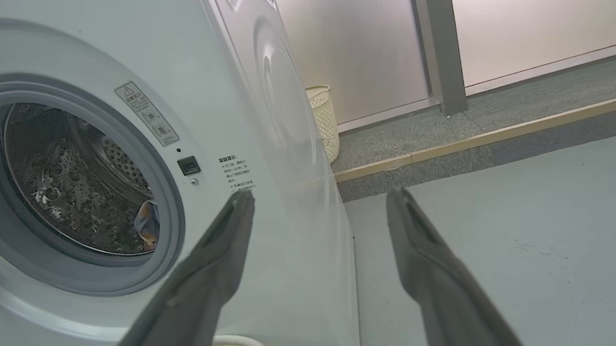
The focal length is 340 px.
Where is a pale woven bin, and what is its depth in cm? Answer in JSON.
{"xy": [323, 99], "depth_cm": 111.0}
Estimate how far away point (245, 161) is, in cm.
39.6
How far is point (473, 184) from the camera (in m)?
1.03
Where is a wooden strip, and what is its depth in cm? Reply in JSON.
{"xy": [509, 132], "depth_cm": 103.6}
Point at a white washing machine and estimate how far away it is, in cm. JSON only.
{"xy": [98, 99], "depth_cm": 39.5}
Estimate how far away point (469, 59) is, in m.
1.32
